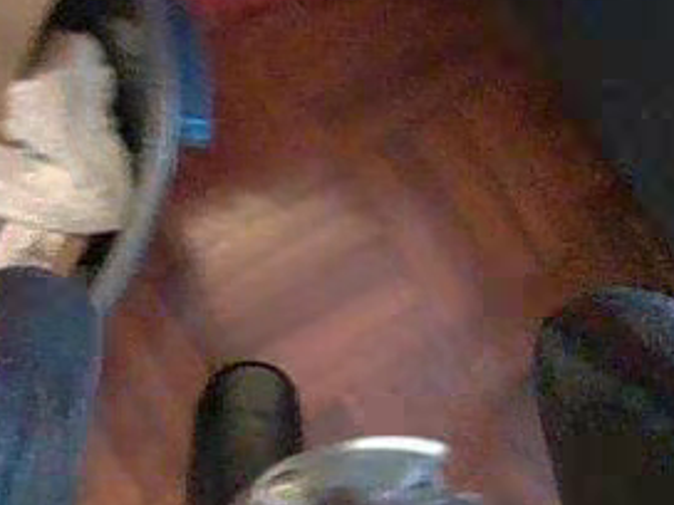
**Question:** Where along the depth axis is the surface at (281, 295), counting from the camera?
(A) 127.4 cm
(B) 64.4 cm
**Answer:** B

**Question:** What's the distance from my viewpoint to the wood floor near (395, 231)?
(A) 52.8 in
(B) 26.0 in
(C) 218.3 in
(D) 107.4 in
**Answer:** B

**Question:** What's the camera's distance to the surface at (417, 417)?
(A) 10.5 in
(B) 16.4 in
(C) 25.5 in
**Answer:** C

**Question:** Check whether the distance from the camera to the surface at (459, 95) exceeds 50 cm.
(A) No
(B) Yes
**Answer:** B

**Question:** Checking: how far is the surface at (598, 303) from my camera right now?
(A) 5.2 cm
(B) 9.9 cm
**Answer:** B

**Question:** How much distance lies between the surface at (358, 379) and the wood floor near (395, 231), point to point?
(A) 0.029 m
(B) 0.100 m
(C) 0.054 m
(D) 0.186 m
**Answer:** B

